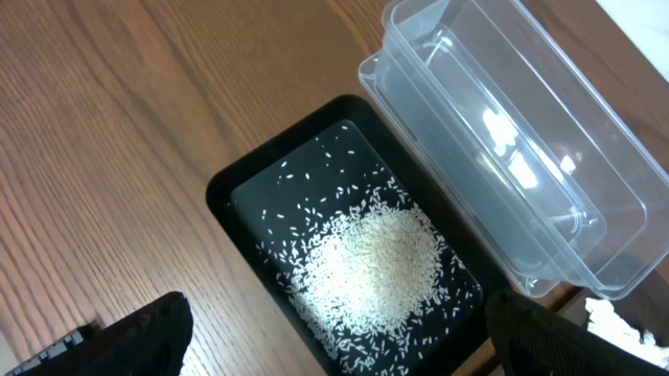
The distance separating the black tray near column 347, row 110 from the fingertips is thirty centimetres.
